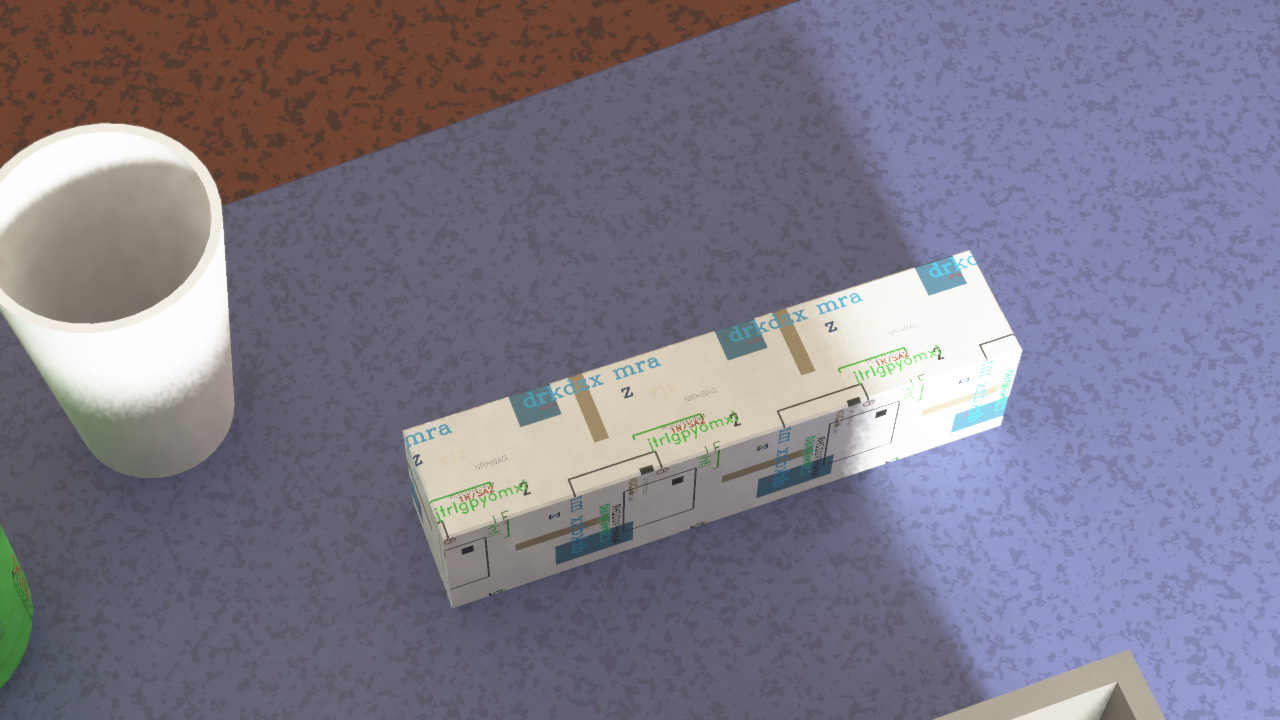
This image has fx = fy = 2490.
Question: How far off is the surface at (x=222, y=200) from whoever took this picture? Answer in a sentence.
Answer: The camera sees the surface at (x=222, y=200) at a depth of 159.6 centimeters.

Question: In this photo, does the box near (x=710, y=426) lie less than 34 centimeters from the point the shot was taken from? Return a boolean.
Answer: False

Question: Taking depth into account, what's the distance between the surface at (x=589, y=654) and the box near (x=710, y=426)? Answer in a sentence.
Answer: The direct distance between the surface at (x=589, y=654) and the box near (x=710, y=426) works out to 7.8 centimeters.

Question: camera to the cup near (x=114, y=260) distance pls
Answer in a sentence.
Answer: Measured from the camera, the cup near (x=114, y=260) is 74.8 centimeters away.

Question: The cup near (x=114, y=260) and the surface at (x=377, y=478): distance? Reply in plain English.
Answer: Straight-line distance, the cup near (x=114, y=260) to the surface at (x=377, y=478): 10.3 centimeters.

